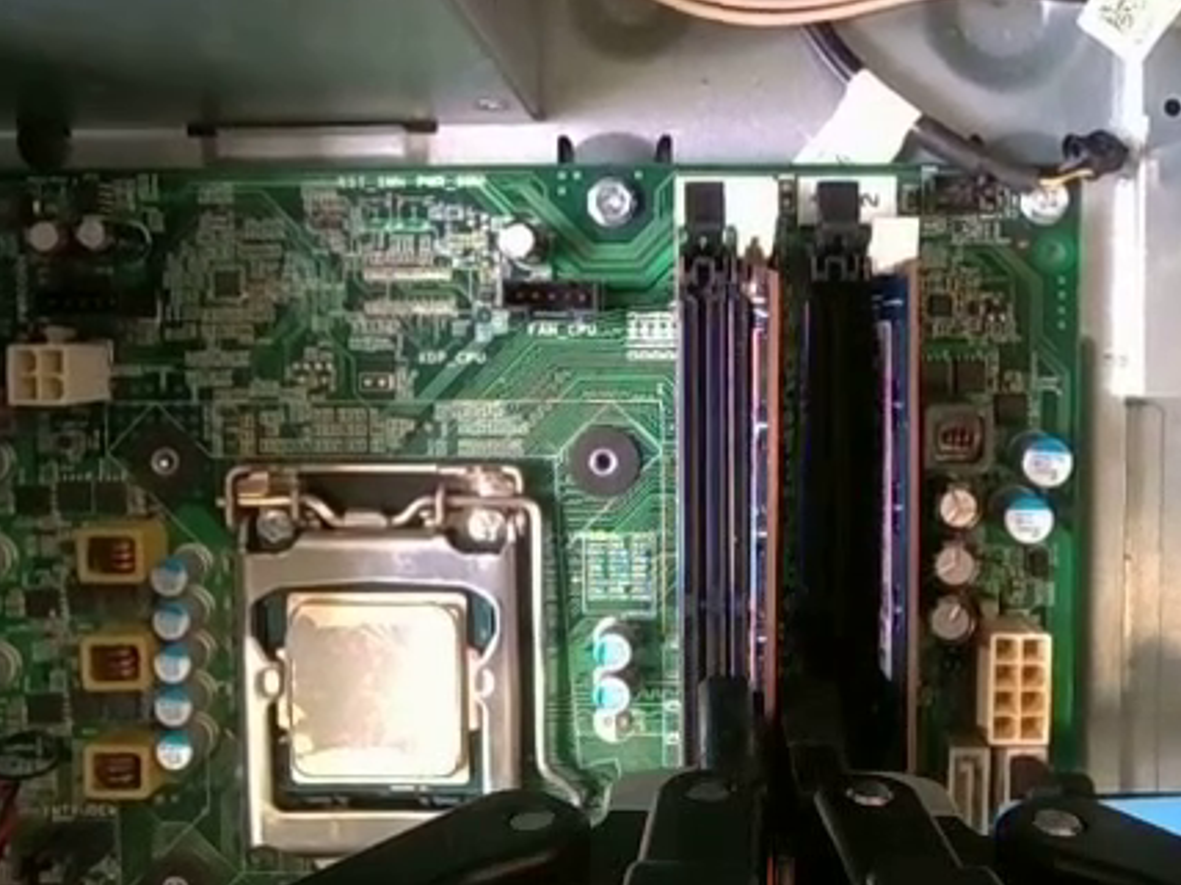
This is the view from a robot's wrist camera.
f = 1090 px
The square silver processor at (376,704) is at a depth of 18.2cm.
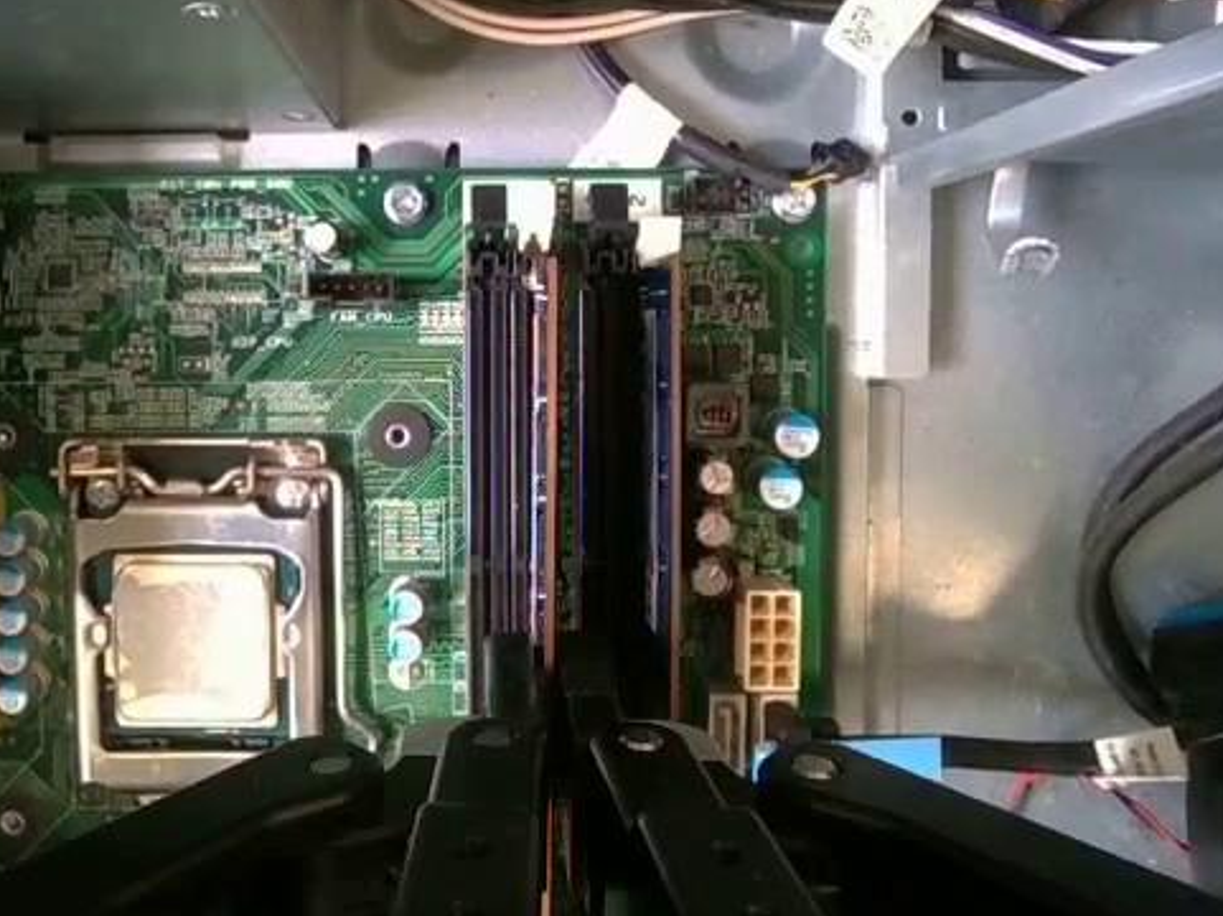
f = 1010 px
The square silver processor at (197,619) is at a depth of 18.7cm.
